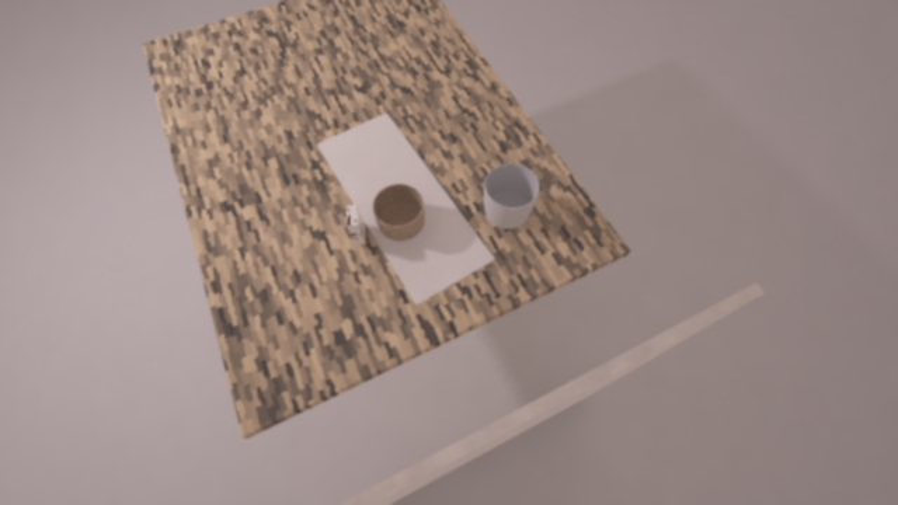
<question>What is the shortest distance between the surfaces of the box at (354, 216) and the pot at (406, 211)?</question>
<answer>31 millimeters</answer>
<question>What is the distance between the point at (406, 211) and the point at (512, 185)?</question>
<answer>266 millimeters</answer>
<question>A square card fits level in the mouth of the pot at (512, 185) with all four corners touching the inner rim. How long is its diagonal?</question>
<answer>117 millimeters</answer>
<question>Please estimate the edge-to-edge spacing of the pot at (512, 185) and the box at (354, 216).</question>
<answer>286 millimeters</answer>
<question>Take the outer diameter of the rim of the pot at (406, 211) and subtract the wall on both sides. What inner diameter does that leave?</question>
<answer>111 millimeters</answer>
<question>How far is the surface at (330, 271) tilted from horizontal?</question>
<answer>0°</answer>
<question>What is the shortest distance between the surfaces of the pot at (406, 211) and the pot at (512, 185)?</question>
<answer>139 millimeters</answer>
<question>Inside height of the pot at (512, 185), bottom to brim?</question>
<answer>97 millimeters</answer>
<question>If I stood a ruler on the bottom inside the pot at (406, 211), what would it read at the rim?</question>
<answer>66 millimeters</answer>
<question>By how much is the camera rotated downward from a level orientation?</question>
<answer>63°</answer>
